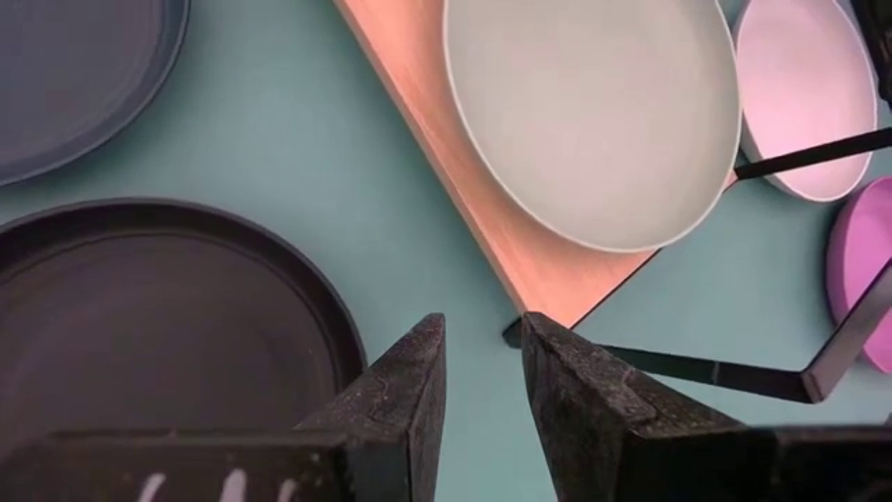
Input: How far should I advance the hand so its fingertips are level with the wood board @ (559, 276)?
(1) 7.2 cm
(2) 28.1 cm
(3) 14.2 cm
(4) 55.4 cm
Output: (3) 14.2 cm
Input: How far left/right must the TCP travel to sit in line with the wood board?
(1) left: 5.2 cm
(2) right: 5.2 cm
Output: (2) right: 5.2 cm
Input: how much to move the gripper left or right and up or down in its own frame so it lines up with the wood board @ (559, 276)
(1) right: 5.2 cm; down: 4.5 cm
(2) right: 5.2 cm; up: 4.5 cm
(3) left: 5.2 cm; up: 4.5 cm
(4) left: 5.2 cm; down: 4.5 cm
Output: (1) right: 5.2 cm; down: 4.5 cm
